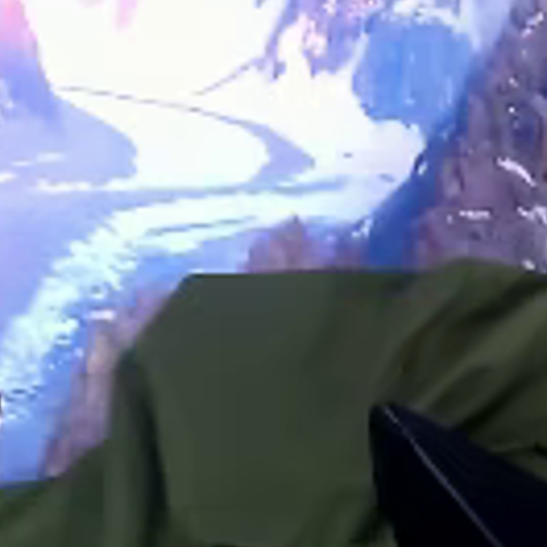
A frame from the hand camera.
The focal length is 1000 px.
i need the depth for the spot at (118, 258)
Round it. Approx. 17 in.
I want to know how far the spot at (64, 68) is from the spot at (80, 312). Round it. Approx. 4 in.
Does the gap between the lens and the spot at (80, 312) exceed 34 in? True or false? False.
Compute the depth of the spot at (18, 39) in camera coordinates. Round it. Approx. 16 in.
What's the depth to the spot at (200, 113)? Round it. Approx. 17 in.
Estimate how far from the lens the spot at (246, 184) is. Round it. Approx. 18 in.
The spot at (84, 412) to the spot at (18, 39), how far? Round it. Approx. 6 in.
